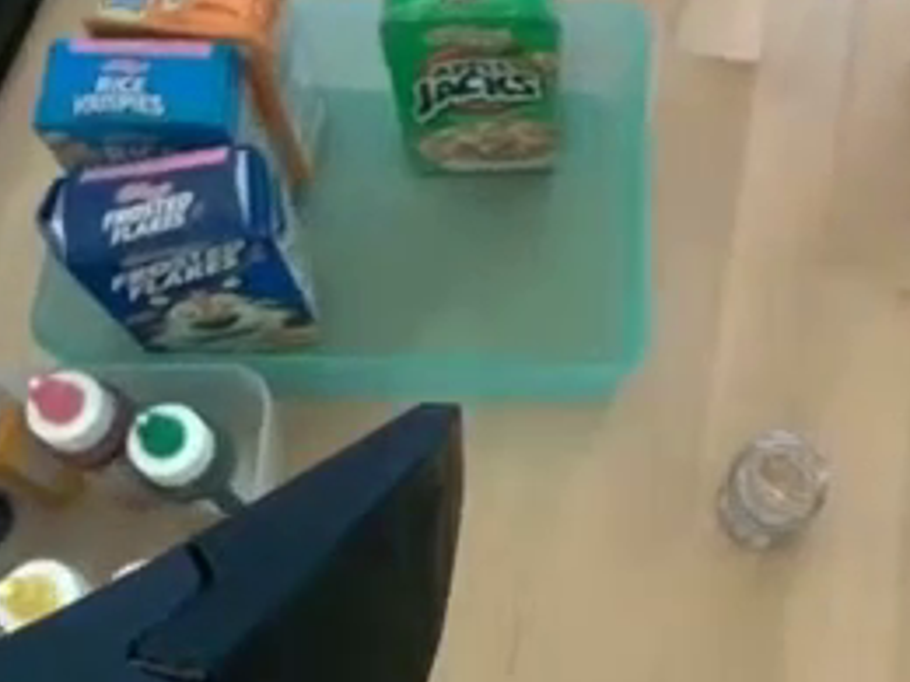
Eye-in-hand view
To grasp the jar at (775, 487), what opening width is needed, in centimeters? ~3.9 centimeters.
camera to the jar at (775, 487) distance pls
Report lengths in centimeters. ~45.6 centimeters.
